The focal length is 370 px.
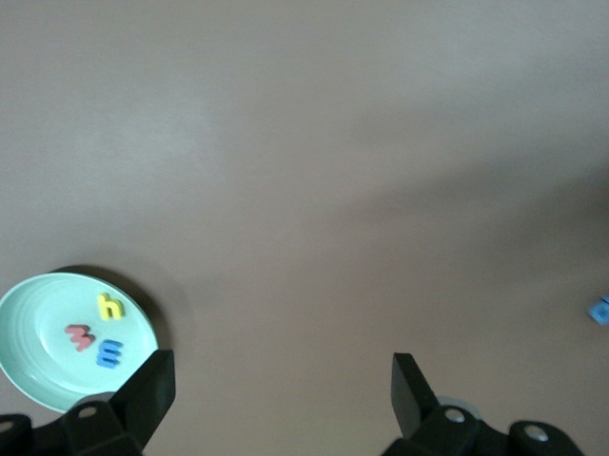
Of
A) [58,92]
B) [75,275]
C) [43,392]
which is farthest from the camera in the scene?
[43,392]

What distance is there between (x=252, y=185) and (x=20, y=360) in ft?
1.220

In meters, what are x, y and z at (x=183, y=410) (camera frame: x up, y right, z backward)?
(-0.245, -0.170, -0.501)

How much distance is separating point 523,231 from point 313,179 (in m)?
0.256

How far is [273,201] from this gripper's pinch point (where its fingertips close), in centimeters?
27.6

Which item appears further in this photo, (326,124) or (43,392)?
(43,392)

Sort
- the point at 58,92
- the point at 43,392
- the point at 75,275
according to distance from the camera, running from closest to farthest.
the point at 58,92 → the point at 75,275 → the point at 43,392

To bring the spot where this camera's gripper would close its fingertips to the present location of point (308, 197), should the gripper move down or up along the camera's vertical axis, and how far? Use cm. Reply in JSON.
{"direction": "up", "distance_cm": 10.2}

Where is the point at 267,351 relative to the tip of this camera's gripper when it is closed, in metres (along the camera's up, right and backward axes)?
(-0.091, -0.041, -0.310)

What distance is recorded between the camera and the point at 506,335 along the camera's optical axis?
1.543ft

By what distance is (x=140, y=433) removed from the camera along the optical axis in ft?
0.396

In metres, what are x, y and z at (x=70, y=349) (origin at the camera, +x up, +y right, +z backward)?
(-0.151, -0.304, -0.470)

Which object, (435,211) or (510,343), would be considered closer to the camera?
(435,211)

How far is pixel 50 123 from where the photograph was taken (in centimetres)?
39.6

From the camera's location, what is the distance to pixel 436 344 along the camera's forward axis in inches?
18.63

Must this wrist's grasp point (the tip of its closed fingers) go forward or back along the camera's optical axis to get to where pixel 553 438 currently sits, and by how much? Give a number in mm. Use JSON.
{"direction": "back", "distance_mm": 71}

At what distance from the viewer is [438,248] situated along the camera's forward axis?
1.434ft

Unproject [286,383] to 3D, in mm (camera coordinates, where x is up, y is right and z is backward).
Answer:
(-201, -27, -488)

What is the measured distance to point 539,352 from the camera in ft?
1.567

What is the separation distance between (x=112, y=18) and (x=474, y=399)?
2.055ft

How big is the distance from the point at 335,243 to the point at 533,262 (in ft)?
0.793

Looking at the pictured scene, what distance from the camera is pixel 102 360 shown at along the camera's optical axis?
0.465 meters

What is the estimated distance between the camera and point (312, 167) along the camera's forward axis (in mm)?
411

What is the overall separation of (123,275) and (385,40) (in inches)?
15.74

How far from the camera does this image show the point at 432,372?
485 mm

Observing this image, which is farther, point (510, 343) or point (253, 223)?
point (510, 343)

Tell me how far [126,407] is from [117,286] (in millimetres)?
379
